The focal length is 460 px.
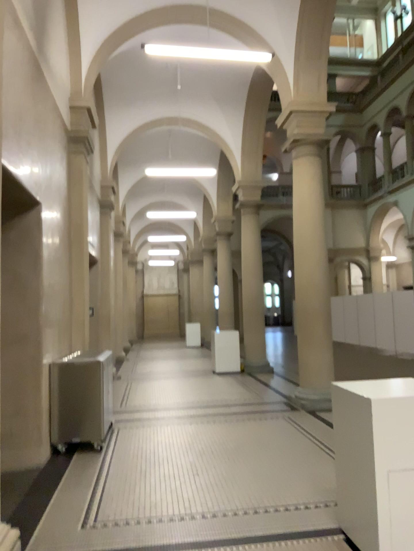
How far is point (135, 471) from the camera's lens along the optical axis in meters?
4.39

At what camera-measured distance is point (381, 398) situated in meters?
2.71

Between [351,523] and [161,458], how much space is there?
231 cm

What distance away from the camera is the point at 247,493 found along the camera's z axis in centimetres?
381

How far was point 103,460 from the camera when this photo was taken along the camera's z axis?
4734 mm

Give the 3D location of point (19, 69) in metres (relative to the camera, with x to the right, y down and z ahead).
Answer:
(-1.36, -1.48, 3.34)

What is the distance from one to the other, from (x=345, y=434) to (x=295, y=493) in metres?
1.12

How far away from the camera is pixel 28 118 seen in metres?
3.91

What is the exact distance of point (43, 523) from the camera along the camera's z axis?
336 centimetres

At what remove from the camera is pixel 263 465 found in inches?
174

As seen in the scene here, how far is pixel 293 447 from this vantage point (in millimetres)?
4910

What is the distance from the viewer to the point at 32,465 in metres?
4.30

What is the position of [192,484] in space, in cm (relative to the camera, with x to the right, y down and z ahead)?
(-14, 184, 404)

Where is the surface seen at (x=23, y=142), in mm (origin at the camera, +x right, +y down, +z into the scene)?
(-1579, -1133, 3965)
